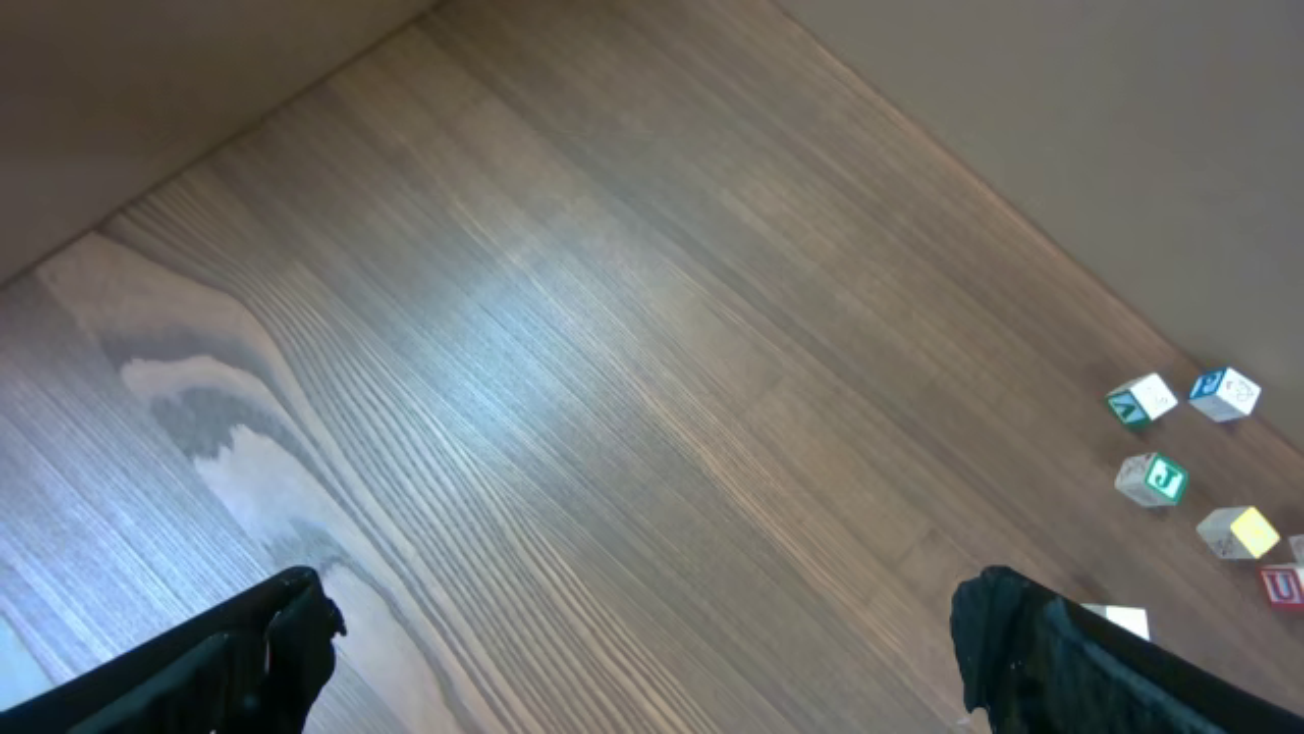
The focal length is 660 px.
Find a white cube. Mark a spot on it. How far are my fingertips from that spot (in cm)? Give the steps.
Where the fingertips would meet: at (646, 603), depth ≈ 9.5 cm
White cube: at (1225, 394), depth ≈ 54.1 cm
Ahead = object depth − fingertip depth = 54.1 − 9.5 = 44.6 cm
Right of the fingertips ≈ 47.4 cm
Down from the fingertips ≈ -1.3 cm
Total distance = √(ahead² + right² + down²) = √(44.6² + 47.4² + (-1.3)²) = 65.1 cm
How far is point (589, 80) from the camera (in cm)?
61.6
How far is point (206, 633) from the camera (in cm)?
7.2
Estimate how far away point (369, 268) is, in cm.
54.0
